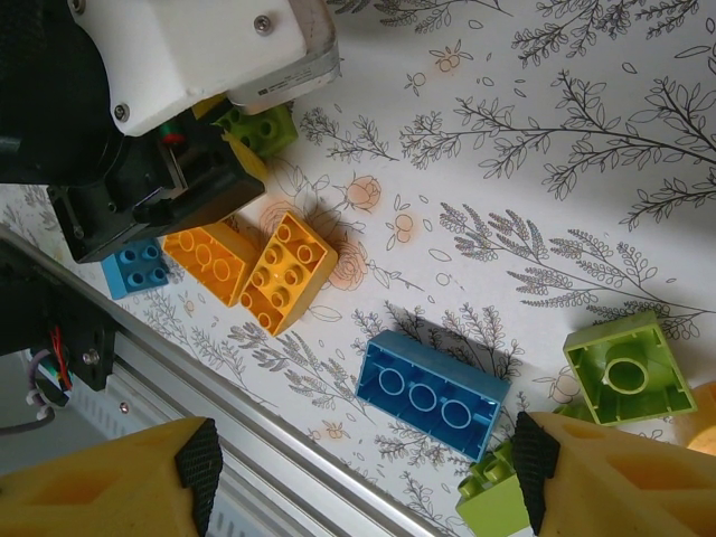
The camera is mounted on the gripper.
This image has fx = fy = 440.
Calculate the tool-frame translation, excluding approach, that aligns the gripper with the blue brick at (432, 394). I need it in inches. right: 1.2 in, down: 2.5 in
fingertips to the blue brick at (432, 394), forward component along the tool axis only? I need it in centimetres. about 8.5 cm
